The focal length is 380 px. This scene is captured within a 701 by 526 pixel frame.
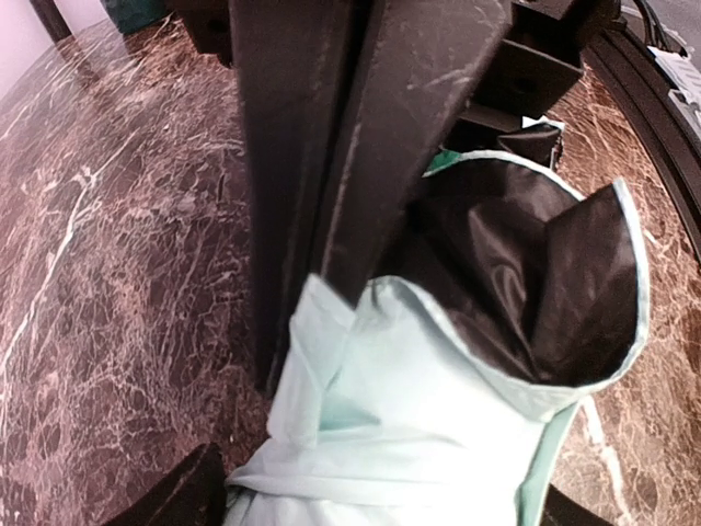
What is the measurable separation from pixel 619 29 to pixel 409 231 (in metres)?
0.332

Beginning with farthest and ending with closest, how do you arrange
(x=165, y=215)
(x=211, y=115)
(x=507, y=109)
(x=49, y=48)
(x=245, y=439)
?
(x=49, y=48)
(x=211, y=115)
(x=165, y=215)
(x=245, y=439)
(x=507, y=109)

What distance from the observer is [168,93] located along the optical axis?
0.771ft

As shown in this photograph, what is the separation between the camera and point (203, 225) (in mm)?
164

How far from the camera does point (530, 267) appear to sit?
6.2 centimetres

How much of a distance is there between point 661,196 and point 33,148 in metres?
0.453

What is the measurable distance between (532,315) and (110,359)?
0.513ft

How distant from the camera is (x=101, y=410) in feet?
0.412

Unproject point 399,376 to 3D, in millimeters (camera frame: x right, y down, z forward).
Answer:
(10, 19, 63)

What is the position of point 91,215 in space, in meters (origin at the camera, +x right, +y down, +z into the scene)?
(-0.145, -0.028, 0.183)

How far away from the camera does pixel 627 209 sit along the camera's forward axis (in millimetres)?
52

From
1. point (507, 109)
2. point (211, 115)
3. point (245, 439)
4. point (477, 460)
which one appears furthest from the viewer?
point (211, 115)

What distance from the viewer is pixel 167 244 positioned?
0.532 feet

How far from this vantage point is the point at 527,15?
65mm

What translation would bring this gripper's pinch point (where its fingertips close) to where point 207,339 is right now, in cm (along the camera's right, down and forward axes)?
(-5.4, -2.5, 4.3)

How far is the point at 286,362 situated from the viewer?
63 mm

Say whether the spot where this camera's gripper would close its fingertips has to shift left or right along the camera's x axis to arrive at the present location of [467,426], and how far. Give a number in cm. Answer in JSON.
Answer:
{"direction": "right", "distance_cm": 1.9}

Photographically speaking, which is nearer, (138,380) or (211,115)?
(138,380)

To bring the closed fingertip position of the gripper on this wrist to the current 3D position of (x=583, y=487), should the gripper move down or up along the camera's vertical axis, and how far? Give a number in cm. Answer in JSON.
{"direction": "down", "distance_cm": 1.9}

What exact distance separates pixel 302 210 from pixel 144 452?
0.392ft

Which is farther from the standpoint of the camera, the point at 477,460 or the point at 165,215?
the point at 165,215

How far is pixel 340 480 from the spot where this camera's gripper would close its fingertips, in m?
0.035

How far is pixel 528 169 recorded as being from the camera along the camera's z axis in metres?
0.072

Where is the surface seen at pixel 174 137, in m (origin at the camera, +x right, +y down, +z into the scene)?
(-0.101, -0.077, 0.204)

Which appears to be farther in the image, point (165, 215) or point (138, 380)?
point (165, 215)

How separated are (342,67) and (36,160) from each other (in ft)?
1.044

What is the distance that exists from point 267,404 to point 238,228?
7.8 centimetres
